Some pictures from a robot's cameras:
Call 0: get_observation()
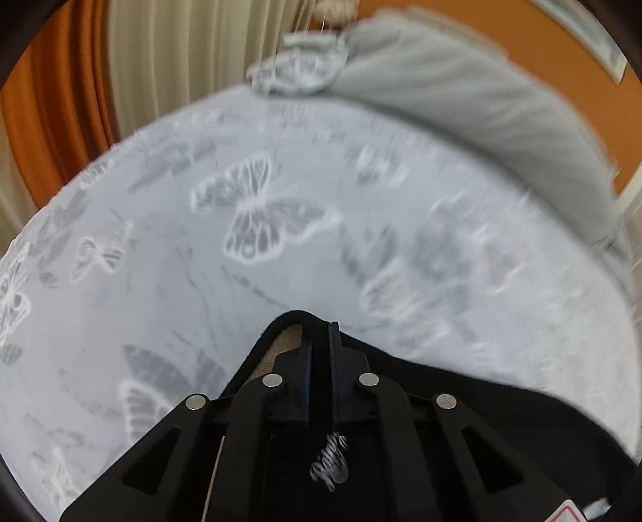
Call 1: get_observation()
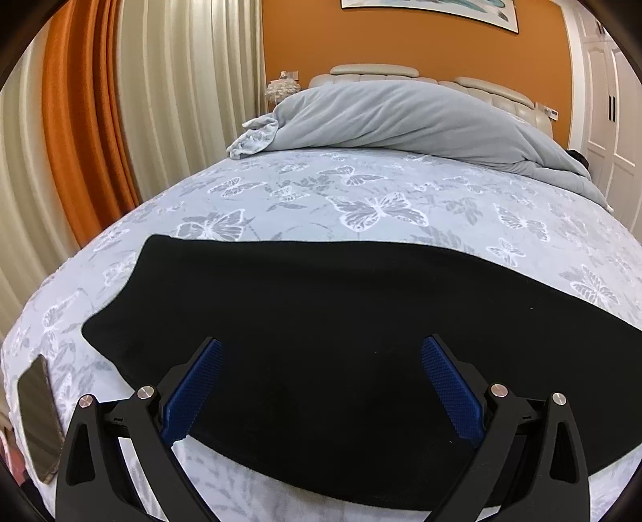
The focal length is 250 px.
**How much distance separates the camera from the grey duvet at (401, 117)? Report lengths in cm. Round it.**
65

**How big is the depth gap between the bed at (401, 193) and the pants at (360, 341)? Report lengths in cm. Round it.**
26

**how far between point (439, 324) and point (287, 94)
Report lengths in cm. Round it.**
203

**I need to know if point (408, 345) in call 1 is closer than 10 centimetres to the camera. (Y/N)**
N

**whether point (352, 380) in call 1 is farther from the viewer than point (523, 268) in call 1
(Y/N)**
N

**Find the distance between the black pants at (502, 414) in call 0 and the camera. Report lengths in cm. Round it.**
13

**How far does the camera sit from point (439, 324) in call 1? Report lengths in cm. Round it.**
17

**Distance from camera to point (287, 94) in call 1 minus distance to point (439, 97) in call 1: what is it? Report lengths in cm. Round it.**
99

